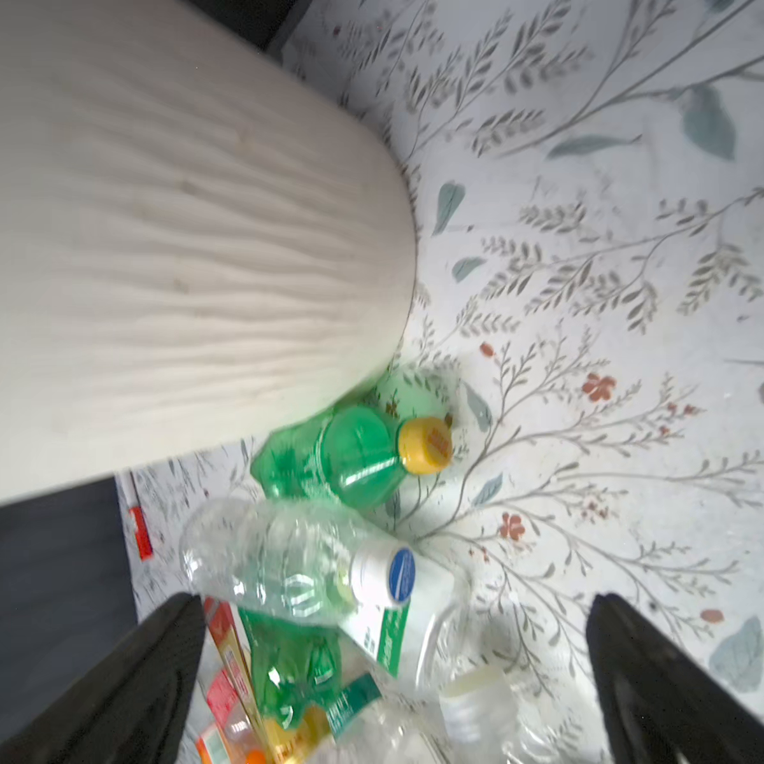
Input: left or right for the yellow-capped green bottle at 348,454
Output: left
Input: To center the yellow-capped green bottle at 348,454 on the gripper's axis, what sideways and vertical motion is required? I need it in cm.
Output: The gripper should go 2.6 cm left and 6.9 cm down.
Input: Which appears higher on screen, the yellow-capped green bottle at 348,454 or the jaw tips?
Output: The yellow-capped green bottle at 348,454 is higher in the picture.
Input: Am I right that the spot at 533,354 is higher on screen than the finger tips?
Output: Yes.
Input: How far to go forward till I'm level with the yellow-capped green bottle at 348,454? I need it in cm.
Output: Still 14.8 cm.
